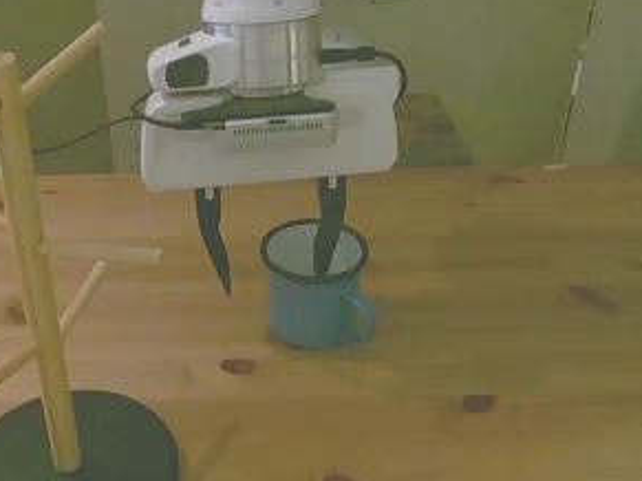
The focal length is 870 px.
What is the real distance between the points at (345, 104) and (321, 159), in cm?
4.5
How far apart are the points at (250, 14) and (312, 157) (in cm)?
12.5
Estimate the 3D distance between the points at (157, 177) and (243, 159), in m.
0.067
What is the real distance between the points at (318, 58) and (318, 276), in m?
0.180
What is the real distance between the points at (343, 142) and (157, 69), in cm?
15.3
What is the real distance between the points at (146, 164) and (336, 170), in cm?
14.8
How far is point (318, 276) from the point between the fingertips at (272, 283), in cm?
3.9
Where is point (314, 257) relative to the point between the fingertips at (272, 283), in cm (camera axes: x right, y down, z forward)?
3.3, -2.2, -1.5
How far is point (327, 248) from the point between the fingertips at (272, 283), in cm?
5.6
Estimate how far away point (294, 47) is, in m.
0.611
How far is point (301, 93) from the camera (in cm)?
64.5
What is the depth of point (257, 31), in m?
0.602
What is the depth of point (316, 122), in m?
0.657
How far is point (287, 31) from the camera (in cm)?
60.5
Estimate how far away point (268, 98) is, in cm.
63.2
